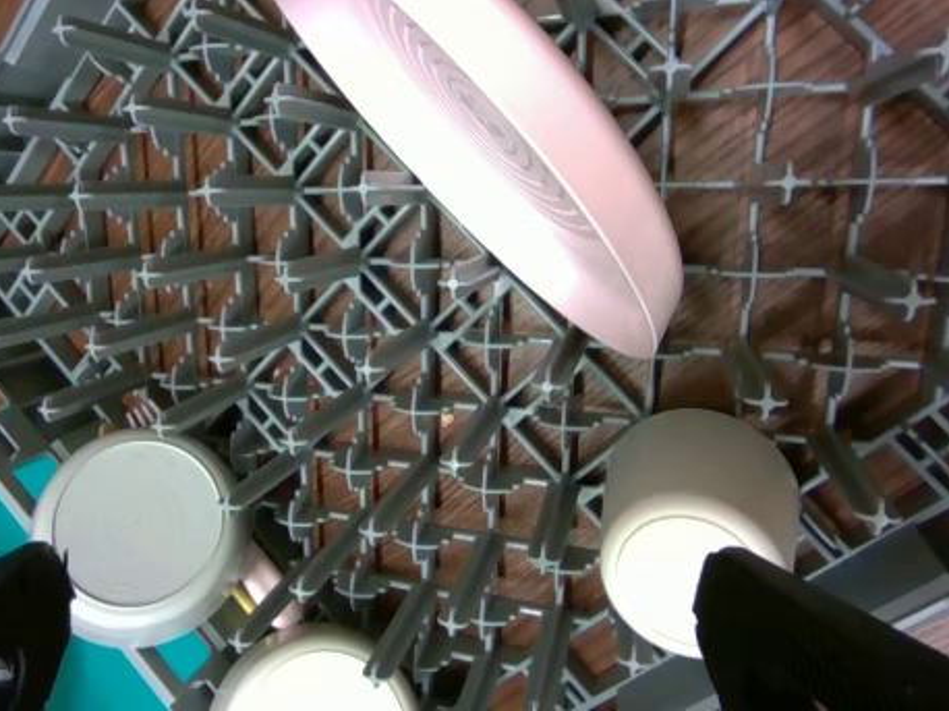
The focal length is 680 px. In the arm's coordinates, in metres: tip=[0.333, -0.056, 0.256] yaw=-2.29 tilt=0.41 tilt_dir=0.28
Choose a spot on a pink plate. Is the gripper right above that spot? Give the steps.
Pink plate: pixel (504, 168)
Where the gripper would land: (563, 303)
Error right in the picture ≈ -0.028 m
Error up in the picture ≈ 0.063 m
Picture right, in the arm's axes = (cos(yaw), sin(yaw)) = (cos(-2.29), sin(-2.29)) = (-0.659, -0.752)
Picture up, in the arm's axes = (-sin(yaw), cos(yaw)) = (0.752, -0.659)
Move = error right × picture right + error up × picture up = -0.028 × (-0.659, -0.752) + 0.063 × (0.752, -0.659) = (0.066, -0.020) m
Goal = tip + move = (0.333, -0.056) + (0.066, -0.020) = (0.399, -0.076) m
Distance to move = √(0.066² + (-0.020)²) = 0.069 m
Lined up (within 0.02 m)? 0.069 ≥ 0.02, so no
